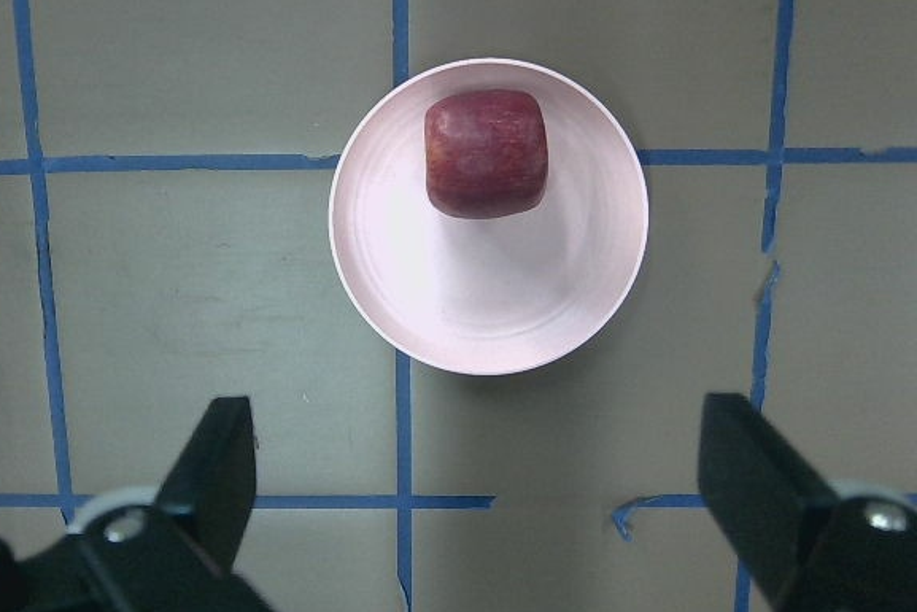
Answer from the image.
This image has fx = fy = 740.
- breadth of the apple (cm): 6.5
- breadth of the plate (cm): 19.6
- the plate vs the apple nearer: apple
